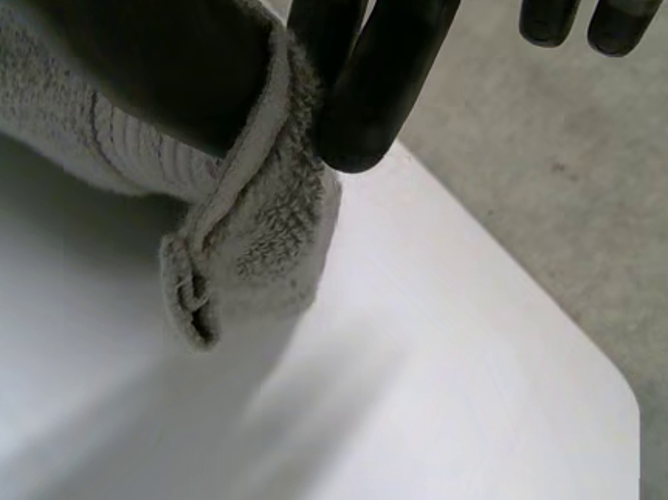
For this photo, is the surface at (664, 480) or the surface at (430, 441) closer to the camera?
=> The surface at (430, 441).
For this photo, is the surface at (36, 468) or the surface at (261, 412) closer to the camera?
=> The surface at (36, 468).
For this photo, is the surface at (523, 155) or the surface at (389, 229) closer to the camera?
=> The surface at (389, 229).
How far away from the viewer does the surface at (609, 147) sit? Answer in millimeters. Write numbers in words.
=> Six hundred ten millimetres.
